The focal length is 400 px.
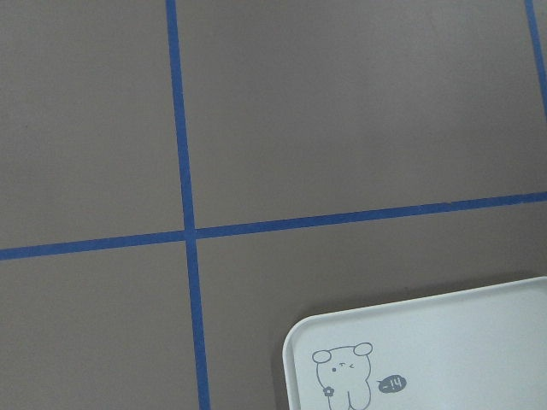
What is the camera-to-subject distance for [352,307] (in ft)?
1.290

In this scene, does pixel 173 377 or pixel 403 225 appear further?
pixel 403 225

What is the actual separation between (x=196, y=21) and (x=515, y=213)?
15.36 inches

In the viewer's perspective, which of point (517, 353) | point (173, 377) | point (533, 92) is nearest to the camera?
point (173, 377)

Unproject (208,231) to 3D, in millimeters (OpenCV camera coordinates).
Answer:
(-63, 23, 384)

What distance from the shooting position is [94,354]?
36.1cm

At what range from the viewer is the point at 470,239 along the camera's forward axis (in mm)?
414

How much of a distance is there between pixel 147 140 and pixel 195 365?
21.8cm

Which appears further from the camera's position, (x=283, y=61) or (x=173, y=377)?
(x=283, y=61)

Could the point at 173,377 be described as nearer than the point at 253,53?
Yes

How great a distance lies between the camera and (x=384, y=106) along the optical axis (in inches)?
16.45

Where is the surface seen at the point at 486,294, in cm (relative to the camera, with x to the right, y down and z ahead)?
(21.9, 8.9, 40.8)

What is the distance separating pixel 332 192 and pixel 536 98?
258 millimetres

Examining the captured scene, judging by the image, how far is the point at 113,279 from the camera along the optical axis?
369mm

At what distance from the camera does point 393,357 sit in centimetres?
39.1

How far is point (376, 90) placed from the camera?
41.8 centimetres

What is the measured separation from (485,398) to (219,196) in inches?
13.21

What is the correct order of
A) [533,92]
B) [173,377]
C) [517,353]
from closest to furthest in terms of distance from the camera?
[173,377], [517,353], [533,92]

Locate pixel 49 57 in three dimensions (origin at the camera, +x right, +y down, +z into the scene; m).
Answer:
(-0.216, -0.145, 0.382)

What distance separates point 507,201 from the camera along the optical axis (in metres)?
0.424

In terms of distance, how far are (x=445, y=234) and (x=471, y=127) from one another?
0.120 m

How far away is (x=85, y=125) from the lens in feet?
1.247

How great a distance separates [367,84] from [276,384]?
1.032 ft
